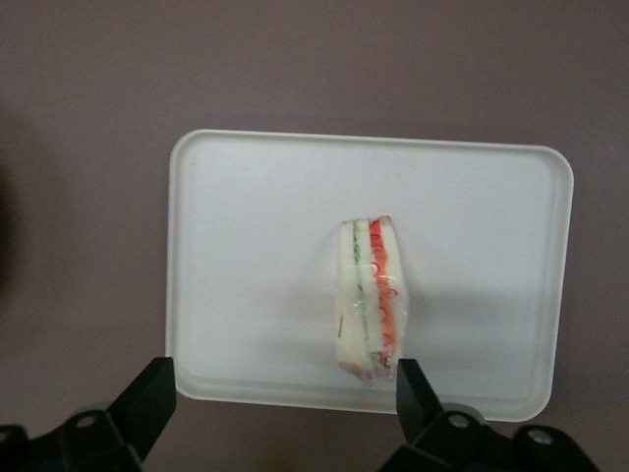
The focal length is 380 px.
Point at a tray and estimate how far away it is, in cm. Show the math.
Location: (246, 246)
Endpoints: (167, 264), (562, 286)
Apparent size = √((562 - 167)² + (286 - 264)²) = 396 px
True size ≈ 38.3 cm
Distance from the camera = focal length × true size / apparent size = 380 × 38.3 / 396 = 36.8 cm
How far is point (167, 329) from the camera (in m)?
0.38
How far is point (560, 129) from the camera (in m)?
0.35
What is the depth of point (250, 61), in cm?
36.0
